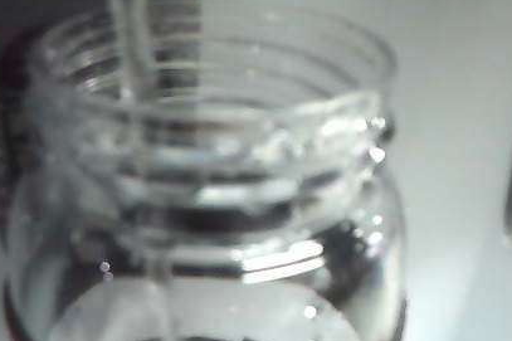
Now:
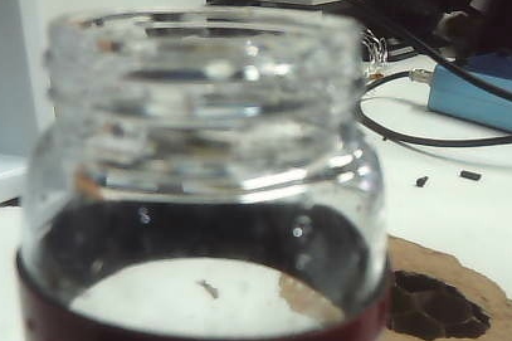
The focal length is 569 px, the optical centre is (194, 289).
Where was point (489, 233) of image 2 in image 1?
out of view
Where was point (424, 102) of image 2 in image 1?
out of view
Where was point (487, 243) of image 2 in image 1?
out of view
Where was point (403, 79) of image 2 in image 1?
out of view
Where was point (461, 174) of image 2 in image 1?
out of view
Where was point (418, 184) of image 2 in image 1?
out of view
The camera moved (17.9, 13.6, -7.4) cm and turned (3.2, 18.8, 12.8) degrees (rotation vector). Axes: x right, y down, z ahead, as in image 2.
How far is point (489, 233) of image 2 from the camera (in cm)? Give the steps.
Same point in image 1: out of view, so can't triangulate
Depth by eye ≈ 29.6 cm
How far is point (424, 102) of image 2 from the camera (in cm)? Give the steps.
Same point in image 1: out of view, so can't triangulate
Depth by eye ≈ 46.4 cm
